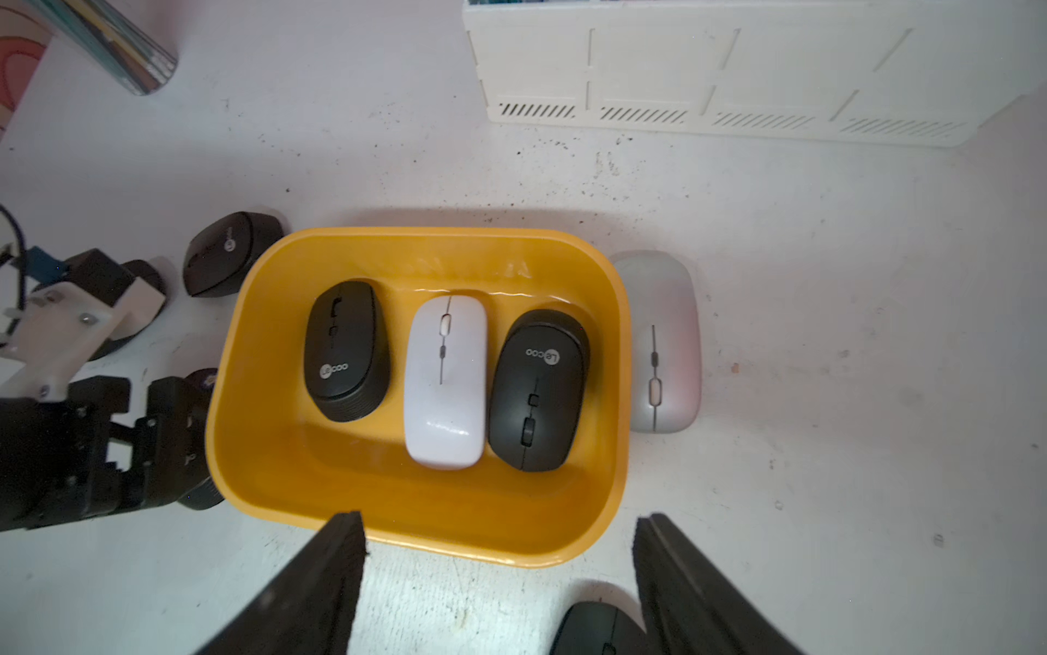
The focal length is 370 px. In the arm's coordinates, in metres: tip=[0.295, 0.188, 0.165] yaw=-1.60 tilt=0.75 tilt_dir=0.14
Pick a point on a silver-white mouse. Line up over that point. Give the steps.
Silver-white mouse: at (656, 278)
Spot straight below the gripper: (544, 478)
Gap right in the image ≈ 0.077 m
Gap up in the image ≈ 0.121 m
Image right, in the arm's axes = (cos(yaw), sin(yaw)) = (cos(-1.60), sin(-1.60)) = (-0.029, -1.000)
Image up, in the arm's axes = (-sin(yaw), cos(yaw)) = (1.000, -0.029)
Move = gap right × image right + gap up × image up = 0.077 × (-0.029, -1.000) + 0.121 × (1.000, -0.029) = (0.119, -0.081) m
Goal = tip + move = (0.295, 0.188) + (0.119, -0.081) = (0.414, 0.107) m
Distance to move = √(0.119² + (-0.081)²) = 0.144 m
Already lined up (within 0.02 m)? 0.144 ≥ 0.02, so no
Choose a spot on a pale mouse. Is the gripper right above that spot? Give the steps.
Pale mouse: at (445, 374)
Spot straight below the gripper: (544, 478)
Gap right in the image ≈ -0.064 m
Gap up in the image ≈ 0.061 m
Image right, in the arm's axes = (cos(yaw), sin(yaw)) = (cos(-1.60), sin(-1.60)) = (-0.029, -1.000)
Image up, in the arm's axes = (-sin(yaw), cos(yaw)) = (1.000, -0.029)
Move = gap right × image right + gap up × image up = -0.064 × (-0.029, -1.000) + 0.061 × (1.000, -0.029) = (0.063, 0.062) m
Goal = tip + move = (0.295, 0.188) + (0.063, 0.062) = (0.358, 0.250) m
Distance to move = √(0.063² + 0.062²) = 0.088 m
Lined up (within 0.02 m)? 0.088 ≥ 0.02, so no
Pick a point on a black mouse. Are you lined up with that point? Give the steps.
Black mouse: at (543, 360)
Spot straight below the gripper: (544, 478)
Gap right in the image ≈ 0.002 m
Gap up in the image ≈ 0.067 m
Image right, in the arm's axes = (cos(yaw), sin(yaw)) = (cos(-1.60), sin(-1.60)) = (-0.029, -1.000)
Image up, in the arm's axes = (-sin(yaw), cos(yaw)) = (1.000, -0.029)
Move = gap right × image right + gap up × image up = 0.002 × (-0.029, -1.000) + 0.067 × (1.000, -0.029) = (0.067, -0.004) m
Goal = tip + move = (0.295, 0.188) + (0.067, -0.004) = (0.362, 0.184) m
Distance to move = √(0.067² + (-0.004)²) = 0.067 m
Lined up (within 0.02 m)? 0.067 ≥ 0.02, so no
